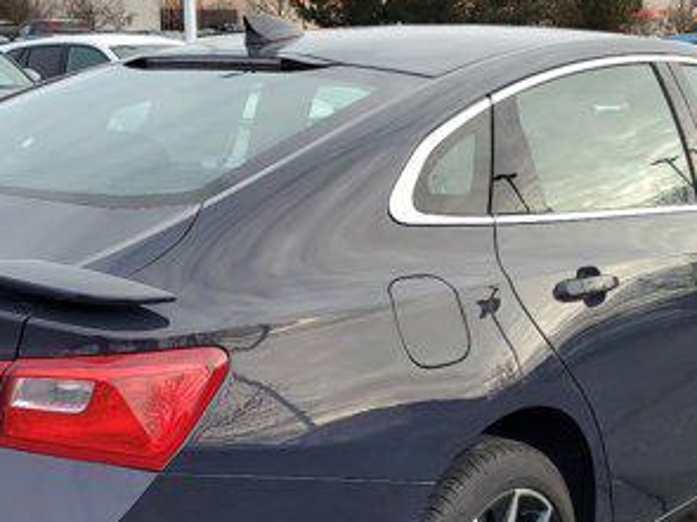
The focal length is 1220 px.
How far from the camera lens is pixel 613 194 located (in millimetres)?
3242

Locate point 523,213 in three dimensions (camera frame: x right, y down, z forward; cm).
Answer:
(41, -11, 292)

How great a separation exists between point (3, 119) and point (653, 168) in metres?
1.80

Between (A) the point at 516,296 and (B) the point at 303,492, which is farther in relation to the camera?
(A) the point at 516,296

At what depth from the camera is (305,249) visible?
2.42m

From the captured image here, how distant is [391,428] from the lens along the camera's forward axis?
235cm

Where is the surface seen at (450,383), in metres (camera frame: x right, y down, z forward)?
(0.21, 0.25, 2.48)

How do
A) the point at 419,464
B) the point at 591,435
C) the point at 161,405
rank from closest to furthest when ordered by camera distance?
the point at 161,405
the point at 419,464
the point at 591,435

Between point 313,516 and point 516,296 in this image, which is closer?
point 313,516

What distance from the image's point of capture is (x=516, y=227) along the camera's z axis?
9.41 ft

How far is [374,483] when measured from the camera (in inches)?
91.5

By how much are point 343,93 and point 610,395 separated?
0.97 metres

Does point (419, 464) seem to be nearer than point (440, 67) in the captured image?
Yes

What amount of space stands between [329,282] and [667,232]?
4.21 ft

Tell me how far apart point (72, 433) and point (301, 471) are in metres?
0.44

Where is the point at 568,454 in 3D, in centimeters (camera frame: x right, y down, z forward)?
(54, 48, 300)

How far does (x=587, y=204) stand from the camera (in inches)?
123

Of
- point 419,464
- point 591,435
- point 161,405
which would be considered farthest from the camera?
point 591,435

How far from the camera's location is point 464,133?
9.41ft

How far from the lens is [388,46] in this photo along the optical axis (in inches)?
131

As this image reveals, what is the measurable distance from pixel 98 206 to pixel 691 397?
1738mm

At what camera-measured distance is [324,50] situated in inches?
130

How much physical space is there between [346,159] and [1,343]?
0.91m
